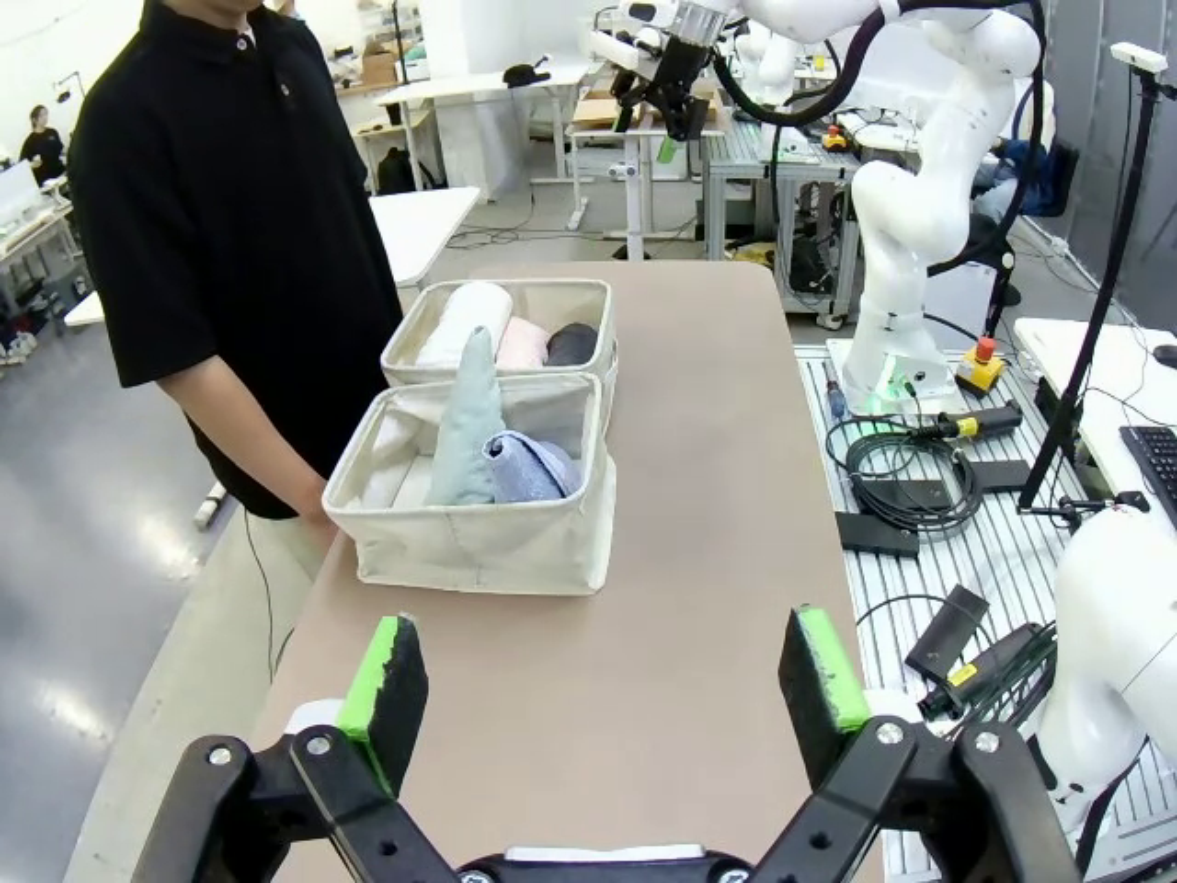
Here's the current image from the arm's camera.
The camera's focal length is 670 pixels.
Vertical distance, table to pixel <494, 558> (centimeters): 5.4
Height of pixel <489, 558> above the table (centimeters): 5.4
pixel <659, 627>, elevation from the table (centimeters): 0.0
